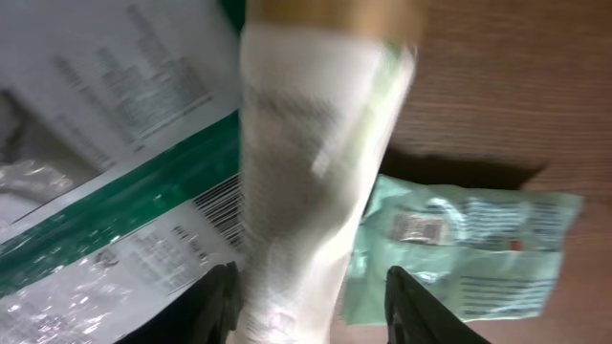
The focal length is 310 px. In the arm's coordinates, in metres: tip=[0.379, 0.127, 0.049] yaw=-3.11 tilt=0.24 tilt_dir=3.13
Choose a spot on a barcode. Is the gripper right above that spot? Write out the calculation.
Barcode: pixel (217, 202)
Spot straight below the gripper: (294, 260)
Error right in the image: about -0.025 m
Error up in the image: about 0.010 m
Image right, in the arm's axes = (cos(yaw), sin(yaw)) = (cos(-3.11), sin(-3.11)) = (-1.000, -0.032)
Image up, in the arm's axes = (-sin(yaw), cos(yaw)) = (0.032, -1.000)
Move = error right * image right + error up * image up = -0.025 * (-1.000, -0.032) + 0.010 * (0.032, -1.000) = (0.025, -0.009) m
New position = tip + move = (0.379, 0.127) + (0.025, -0.009) = (0.404, 0.118) m
Distance to move = sqrt(0.025^2 + (-0.009)^2) = 0.027 m
Lined up (within 0.02 m)? 0.027 >= 0.02, so no
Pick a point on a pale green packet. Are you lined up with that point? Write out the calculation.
Pale green packet: pixel (472, 238)
Spot straight below the gripper: (294, 260)
Error right in the image: about 0.089 m
Error up in the image: about -0.019 m (measured parallel to the ground, though from here the point appears above the landing spot)
Image right, in the arm's axes = (cos(yaw), sin(yaw)) = (cos(-3.11), sin(-3.11)) = (-1.000, -0.032)
Image up, in the arm's axes = (-sin(yaw), cos(yaw)) = (0.032, -1.000)
Move = error right * image right + error up * image up = 0.089 * (-1.000, -0.032) + (-0.019) * (0.032, -1.000) = (-0.090, 0.016) m
New position = tip + move = (0.379, 0.127) + (-0.090, 0.016) = (0.289, 0.143) m
Distance to move = sqrt((-0.090)^2 + 0.016^2) = 0.091 m
Lined up (within 0.02 m)? 0.091 >= 0.02, so no
